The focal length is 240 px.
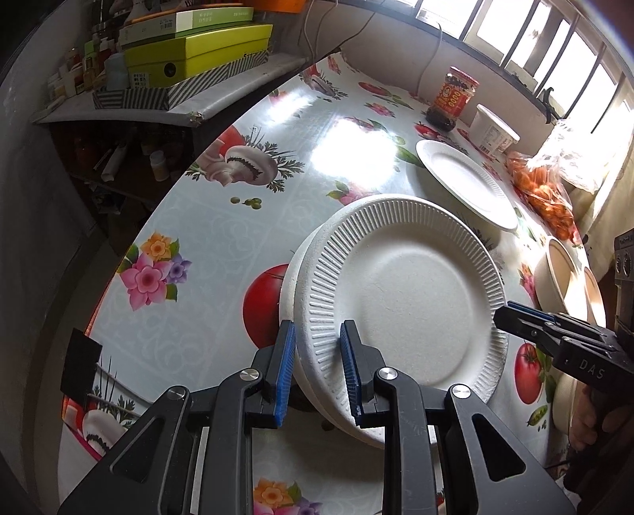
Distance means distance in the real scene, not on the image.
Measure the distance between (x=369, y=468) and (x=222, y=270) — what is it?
0.159 meters

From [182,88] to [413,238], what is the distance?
35.1cm

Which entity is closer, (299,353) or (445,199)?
(299,353)

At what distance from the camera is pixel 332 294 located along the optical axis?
13.4 cm

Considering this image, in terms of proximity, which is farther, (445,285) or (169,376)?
(445,285)

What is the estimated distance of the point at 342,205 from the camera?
0.202 meters

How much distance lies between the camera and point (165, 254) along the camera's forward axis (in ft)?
0.479

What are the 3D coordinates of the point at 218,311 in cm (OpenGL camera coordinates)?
(-5.9, -2.8, -13.8)

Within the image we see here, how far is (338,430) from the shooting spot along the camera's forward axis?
11.8 centimetres

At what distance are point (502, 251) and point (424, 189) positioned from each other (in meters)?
0.126

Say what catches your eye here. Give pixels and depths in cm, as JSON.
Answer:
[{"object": "white ribbed foam plate", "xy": [404, 293], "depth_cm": 15.4}]

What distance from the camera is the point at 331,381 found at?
0.359 feet

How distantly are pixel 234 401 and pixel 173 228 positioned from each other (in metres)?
0.139

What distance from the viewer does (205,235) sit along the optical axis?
16.0 cm

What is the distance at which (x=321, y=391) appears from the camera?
10.7 centimetres

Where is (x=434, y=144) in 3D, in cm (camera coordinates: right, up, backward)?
(17.5, 17.9, -29.3)

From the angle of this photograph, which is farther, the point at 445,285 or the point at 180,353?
the point at 445,285

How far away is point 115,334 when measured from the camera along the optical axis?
0.367 feet
